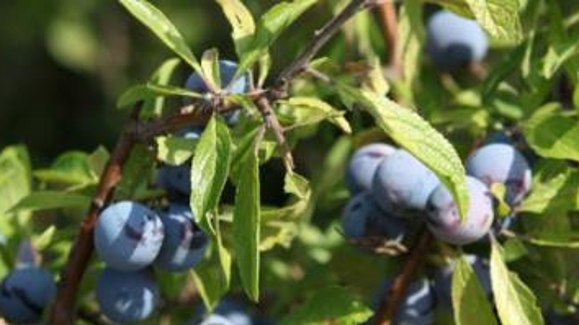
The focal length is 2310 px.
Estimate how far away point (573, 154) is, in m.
0.402
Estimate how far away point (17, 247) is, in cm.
45.3
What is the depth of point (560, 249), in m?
0.419
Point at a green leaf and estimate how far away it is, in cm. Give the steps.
Pixel: (247, 221)
Endpoints: (252, 299), (254, 139)
Size in the image = sqrt((254 - 252)^2 + (299 - 139)^2) = 160 px
Physical size: about 2.6 cm
Depth = focal length * physical size / size in the image = 2310 * 2.6 / 160 = 37.5 cm
